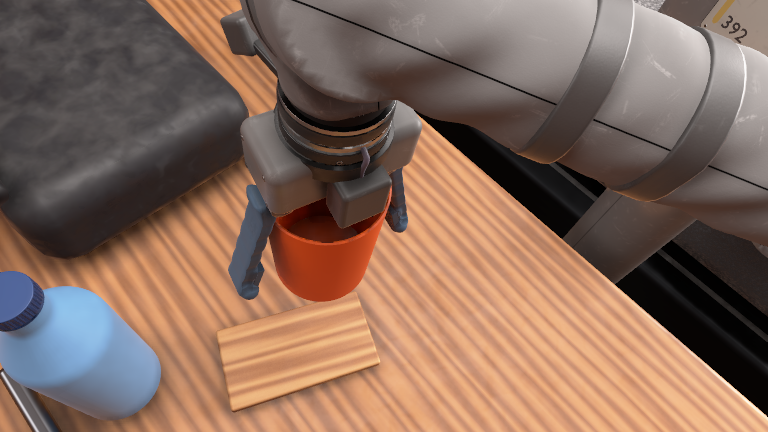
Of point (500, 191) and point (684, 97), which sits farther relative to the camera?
point (500, 191)

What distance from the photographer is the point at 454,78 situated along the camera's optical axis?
0.200 m

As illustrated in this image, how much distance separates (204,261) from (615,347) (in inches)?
26.71

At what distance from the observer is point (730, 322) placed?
1444 millimetres

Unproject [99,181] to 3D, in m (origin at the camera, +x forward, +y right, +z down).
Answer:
(0.719, -0.397, -0.048)

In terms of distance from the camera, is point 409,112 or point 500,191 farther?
point 500,191

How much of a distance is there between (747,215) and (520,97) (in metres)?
0.114

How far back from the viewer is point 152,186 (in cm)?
77.9

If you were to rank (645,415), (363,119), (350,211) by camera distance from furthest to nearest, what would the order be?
(645,415)
(350,211)
(363,119)

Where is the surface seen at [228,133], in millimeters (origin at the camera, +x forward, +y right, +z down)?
(822, -248, -132)

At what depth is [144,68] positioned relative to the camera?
0.811m

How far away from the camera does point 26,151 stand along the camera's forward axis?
28.05 inches

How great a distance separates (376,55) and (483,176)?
2.641 feet

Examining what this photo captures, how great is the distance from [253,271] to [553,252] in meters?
0.662

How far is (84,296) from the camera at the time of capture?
21.59 inches

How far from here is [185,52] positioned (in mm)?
844

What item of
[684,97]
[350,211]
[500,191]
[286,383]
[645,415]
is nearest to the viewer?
[684,97]

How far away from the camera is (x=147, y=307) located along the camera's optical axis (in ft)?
2.568

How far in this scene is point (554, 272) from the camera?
891 mm

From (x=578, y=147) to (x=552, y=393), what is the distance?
672 millimetres

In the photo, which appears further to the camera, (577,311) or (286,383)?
(577,311)

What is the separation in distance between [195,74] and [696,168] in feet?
2.539

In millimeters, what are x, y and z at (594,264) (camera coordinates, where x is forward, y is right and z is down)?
(1066, 435, 100)
